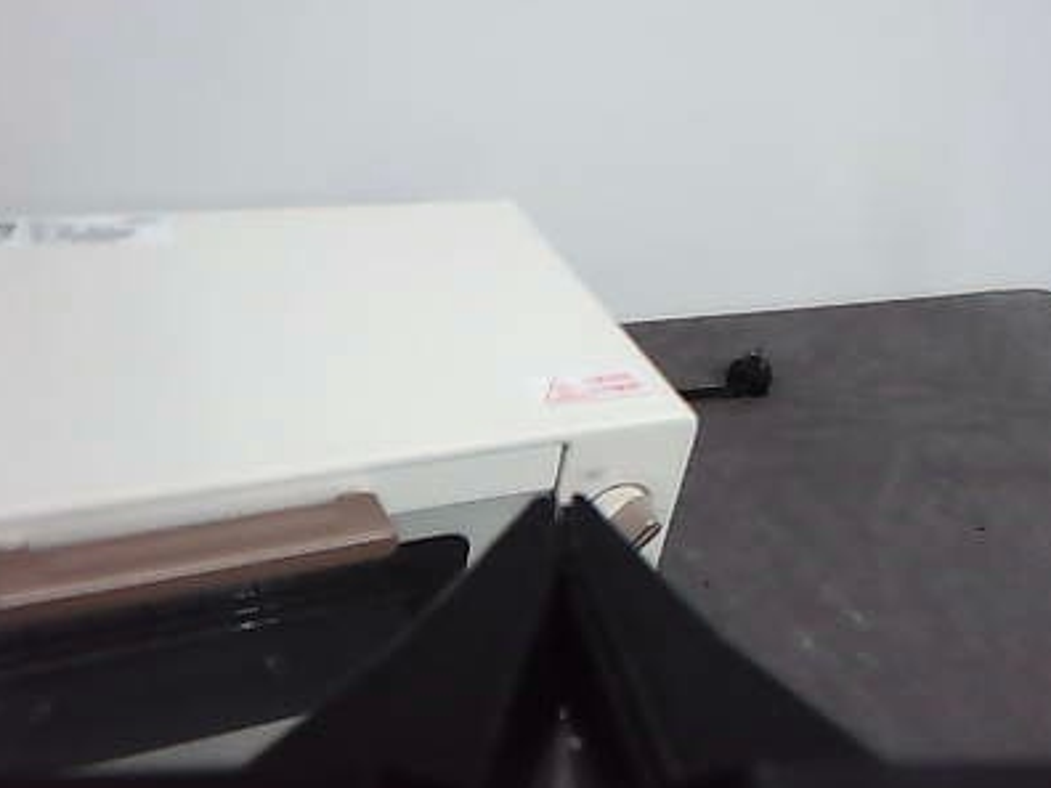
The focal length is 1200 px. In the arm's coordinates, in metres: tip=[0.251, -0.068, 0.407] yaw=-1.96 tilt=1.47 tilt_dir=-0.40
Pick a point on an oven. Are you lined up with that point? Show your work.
Oven: at (171, 455)
Where the gripper would land if lowered straight down: below the picture
Offset right in the picture ≈ -0.108 m
Offset up in the picture ≈ 0.258 m
Picture right, in the arm's axes = (cos(yaw), sin(yaw)) = (cos(-1.96), sin(-1.96)) = (-0.379, -0.925)
Picture up, in the arm's axes = (-sin(yaw), cos(yaw)) = (0.925, -0.379)
Move = offset right × picture right + offset up × picture up = -0.108 × (-0.379, -0.925) + 0.258 × (0.925, -0.379) = (0.280, 0.002) m
New position = tip + move = (0.251, -0.068) + (0.280, 0.002) = (0.531, -0.066) m
Length of the move = √(0.280² + 0.002²) = 0.280 m
Lined up (within 0.02 m)? 0.280 ≥ 0.02, so no
